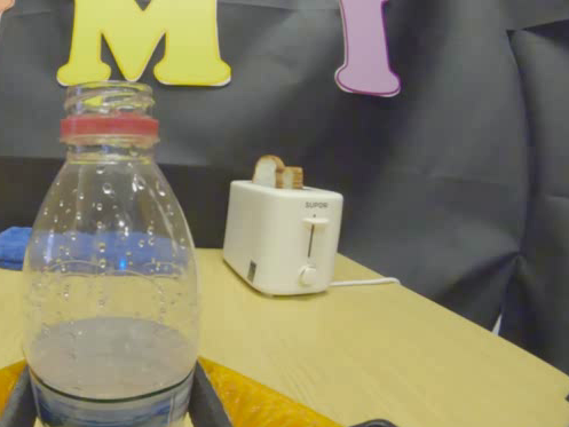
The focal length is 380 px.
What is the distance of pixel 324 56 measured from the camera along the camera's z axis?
0.682 metres

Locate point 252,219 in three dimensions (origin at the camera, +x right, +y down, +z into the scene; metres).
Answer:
(-0.047, 0.009, 0.541)

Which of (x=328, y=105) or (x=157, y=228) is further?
(x=328, y=105)

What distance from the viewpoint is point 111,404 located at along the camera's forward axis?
0.088 m

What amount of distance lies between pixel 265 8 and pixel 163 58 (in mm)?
254

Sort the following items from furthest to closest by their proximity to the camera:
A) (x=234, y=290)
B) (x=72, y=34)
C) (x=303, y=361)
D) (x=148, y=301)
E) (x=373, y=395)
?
1. (x=72, y=34)
2. (x=234, y=290)
3. (x=303, y=361)
4. (x=373, y=395)
5. (x=148, y=301)

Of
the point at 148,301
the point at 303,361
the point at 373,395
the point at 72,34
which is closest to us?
the point at 148,301

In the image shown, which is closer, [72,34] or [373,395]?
[373,395]

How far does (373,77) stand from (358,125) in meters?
0.119

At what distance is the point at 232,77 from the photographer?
2.170 feet

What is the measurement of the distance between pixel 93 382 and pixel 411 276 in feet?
2.546

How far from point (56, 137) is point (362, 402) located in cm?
70.1

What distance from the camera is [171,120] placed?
64.5 centimetres

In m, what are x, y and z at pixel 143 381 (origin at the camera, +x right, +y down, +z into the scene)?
(-0.037, 0.058, 0.094)

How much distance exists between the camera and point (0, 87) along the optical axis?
558mm

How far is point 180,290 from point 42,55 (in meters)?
0.771

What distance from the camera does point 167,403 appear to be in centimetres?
10.2

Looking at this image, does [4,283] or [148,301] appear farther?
[4,283]

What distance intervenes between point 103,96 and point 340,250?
2.297ft

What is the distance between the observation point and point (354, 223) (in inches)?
29.71

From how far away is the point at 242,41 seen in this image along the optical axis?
660 millimetres

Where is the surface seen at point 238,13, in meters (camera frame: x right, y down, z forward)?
(-0.051, -0.459, 0.654)

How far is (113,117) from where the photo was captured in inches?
3.56
